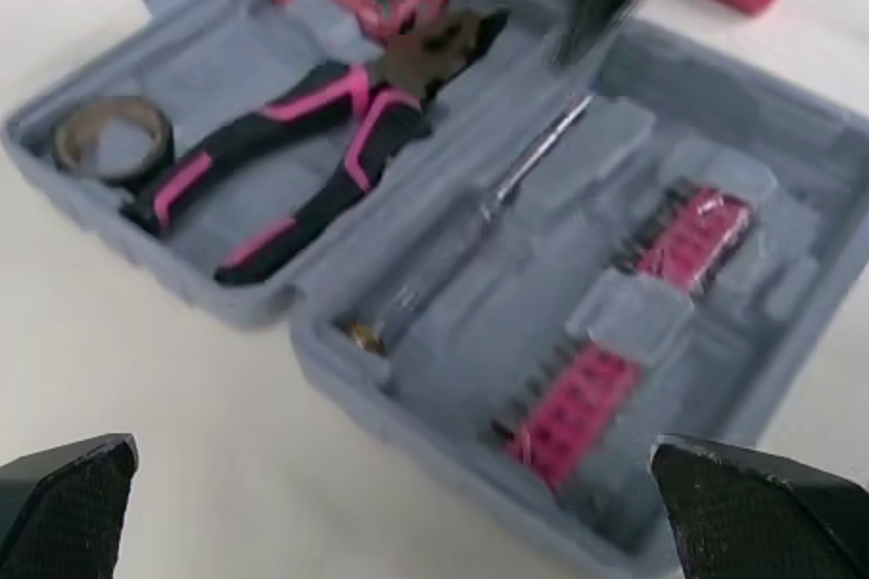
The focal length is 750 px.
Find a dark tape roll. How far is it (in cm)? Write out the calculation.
Position in the image: (140, 114)
Edges: (54, 143), (173, 143)
Apparent span = 173 - 54 = 119 px
Physical span ≈ 4.2 cm
Distance from the camera = focal length * physical span / apparent span = 750 * 4.2 / 119 = 26.5 cm
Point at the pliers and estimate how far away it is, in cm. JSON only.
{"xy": [388, 91], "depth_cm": 25.9}
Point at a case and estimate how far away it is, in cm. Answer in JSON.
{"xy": [822, 173], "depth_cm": 24.8}
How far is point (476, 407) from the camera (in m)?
0.208
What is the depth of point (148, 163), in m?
0.249
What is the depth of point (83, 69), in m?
0.266
